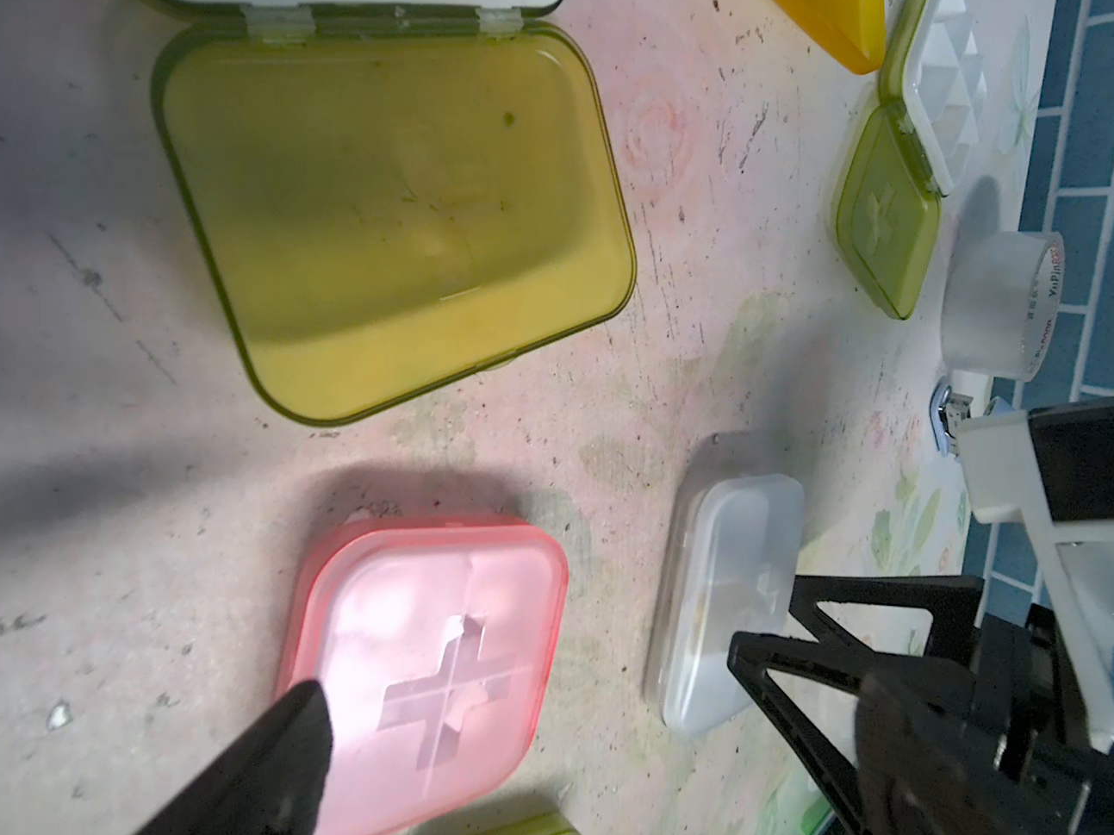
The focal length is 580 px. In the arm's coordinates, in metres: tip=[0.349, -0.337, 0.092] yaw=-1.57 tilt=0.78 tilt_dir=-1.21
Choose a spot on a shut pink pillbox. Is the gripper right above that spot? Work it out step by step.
Shut pink pillbox: at (423, 662)
Spot straight below the gripper: (422, 540)
Offset right in the picture ≈ -0.003 m
Offset up in the picture ≈ -0.028 m
Picture right, in the arm's axes = (cos(yaw), sin(yaw)) = (cos(-1.57), sin(-1.57)) = (0.001, -1.000)
Picture up, in the arm's axes = (-sin(yaw), cos(yaw)) = (1.000, 0.001)
Move = offset right × picture right + offset up × picture up = -0.003 × (0.001, -1.000) + (-0.028) × (1.000, 0.001) = (-0.028, 0.003) m
Goal = tip + move = (0.349, -0.337) + (-0.028, 0.003) = (0.321, -0.334) m
Length of the move = √((-0.028)² + 0.003²) = 0.028 m
Lined up (within 0.02 m)? 0.028 ≥ 0.02, so no
